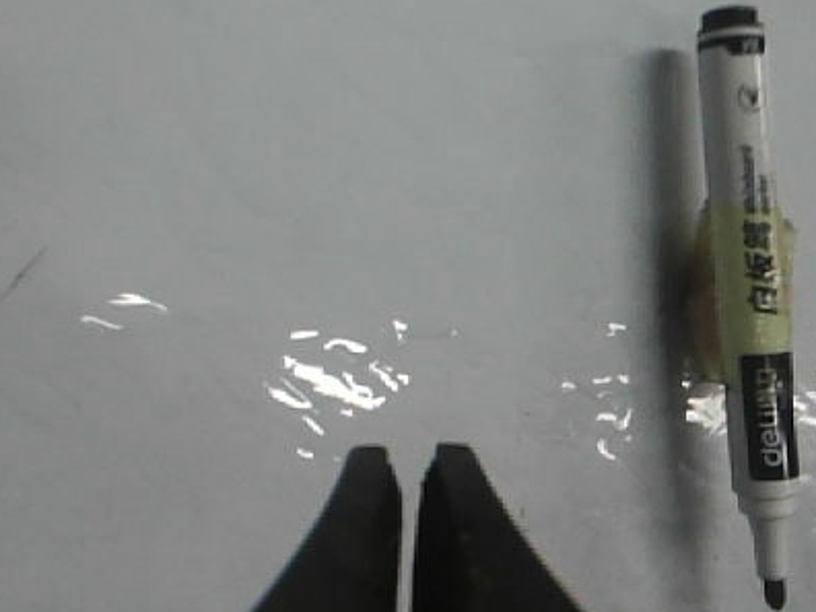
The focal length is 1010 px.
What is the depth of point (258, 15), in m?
0.214
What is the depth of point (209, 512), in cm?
20.5
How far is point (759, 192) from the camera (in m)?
0.227
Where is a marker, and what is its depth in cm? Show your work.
Position in the image: (751, 231)
Edge pixels: (728, 6), (782, 606)
Size in the image = √((782 - 728)² + (606 - 6)²) = 602 px
Actual size ≈ 14.1 cm
Distance = focal length · actual size / size in the image = 1010 · 14.1 / 602 = 23.7 cm
